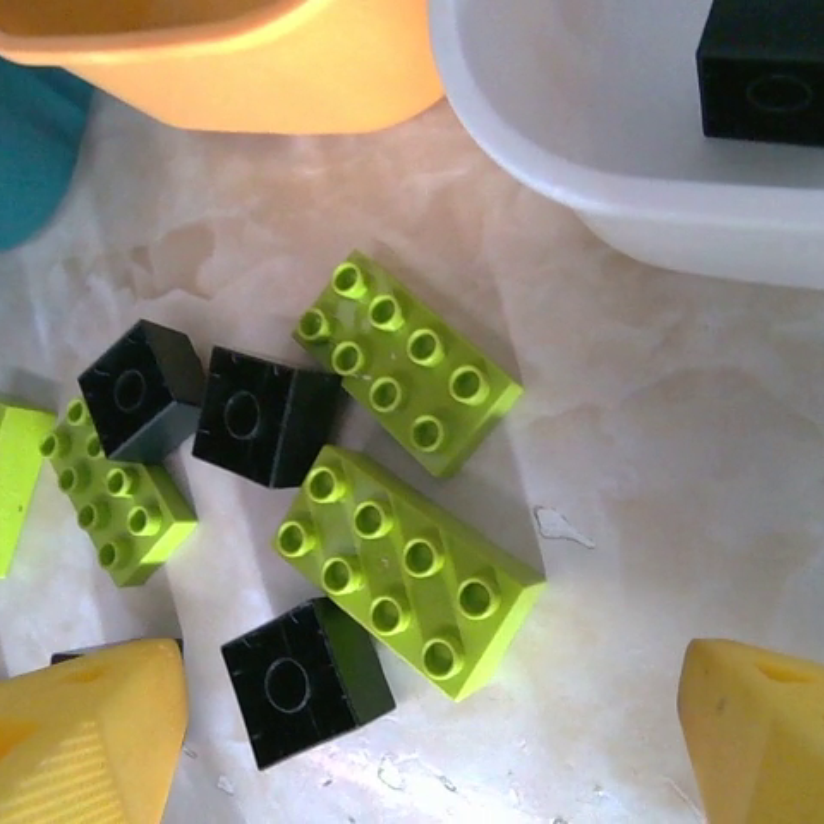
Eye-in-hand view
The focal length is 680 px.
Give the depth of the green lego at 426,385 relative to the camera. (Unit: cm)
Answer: about 17.4cm
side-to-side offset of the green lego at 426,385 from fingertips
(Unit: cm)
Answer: left: 0.1cm
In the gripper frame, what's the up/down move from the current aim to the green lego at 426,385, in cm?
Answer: up: 0.5cm
